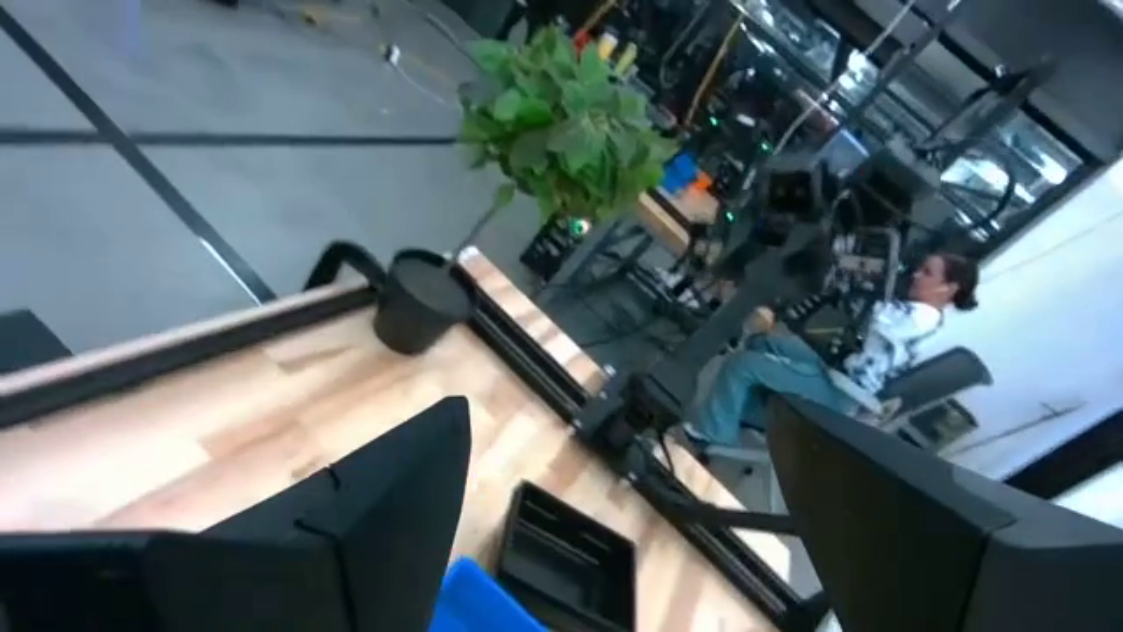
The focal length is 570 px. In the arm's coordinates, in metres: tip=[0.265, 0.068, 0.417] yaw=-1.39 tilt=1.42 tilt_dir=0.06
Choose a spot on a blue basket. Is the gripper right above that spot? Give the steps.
Blue basket: pixel (493, 606)
Spot straight below the gripper: below the image
Offset right in the image ≈ 0.173 m
Offset up in the image ≈ 0.208 m
Image right, in the arm's axes = (cos(yaw), sin(yaw)) = (cos(-1.39), sin(-1.39)) = (0.180, -0.984)
Image up, in the arm's axes = (-sin(yaw), cos(yaw)) = (0.984, 0.180)
Move = offset right * image right + offset up * image up = 0.173 * (0.180, -0.984) + 0.208 * (0.984, 0.180) = (0.236, -0.133) m
New position = tip + move = (0.265, 0.068) + (0.236, -0.133) = (0.501, -0.065) m
Distance to move = sqrt(0.236^2 + (-0.133)^2) = 0.271 m
Lined up (within 0.02 m)? 0.271 >= 0.02, so no
